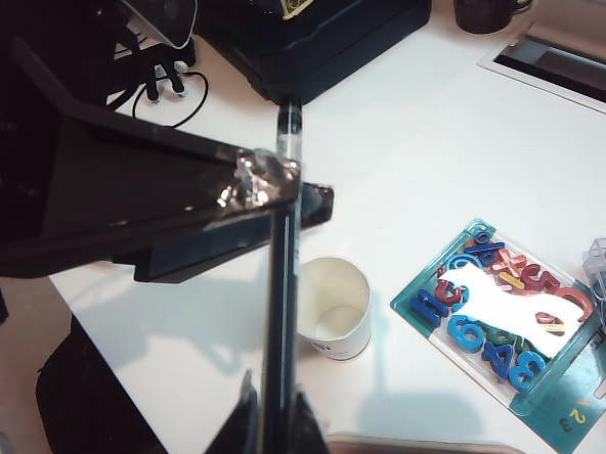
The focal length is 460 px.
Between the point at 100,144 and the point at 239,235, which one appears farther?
the point at 239,235

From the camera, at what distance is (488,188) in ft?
1.580

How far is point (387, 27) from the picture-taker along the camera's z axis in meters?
0.615

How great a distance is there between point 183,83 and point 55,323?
3.657 feet

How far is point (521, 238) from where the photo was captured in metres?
0.443

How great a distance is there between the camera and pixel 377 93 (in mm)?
602

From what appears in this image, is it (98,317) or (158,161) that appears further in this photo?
(98,317)

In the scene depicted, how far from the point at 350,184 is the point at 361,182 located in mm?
13

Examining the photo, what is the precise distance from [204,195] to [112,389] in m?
1.158

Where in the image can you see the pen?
(280, 282)

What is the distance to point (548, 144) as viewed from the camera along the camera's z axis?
0.494m

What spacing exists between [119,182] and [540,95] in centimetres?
53.8

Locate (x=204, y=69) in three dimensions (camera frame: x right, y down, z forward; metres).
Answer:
(-0.153, -0.245, 0.725)

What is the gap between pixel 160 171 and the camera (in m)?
0.129

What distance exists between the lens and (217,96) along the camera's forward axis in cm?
67.9

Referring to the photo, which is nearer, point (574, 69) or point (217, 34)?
point (574, 69)

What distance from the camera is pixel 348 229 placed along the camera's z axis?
0.497 m

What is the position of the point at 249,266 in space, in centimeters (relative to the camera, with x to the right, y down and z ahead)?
(-5.8, 4.2, 50.2)
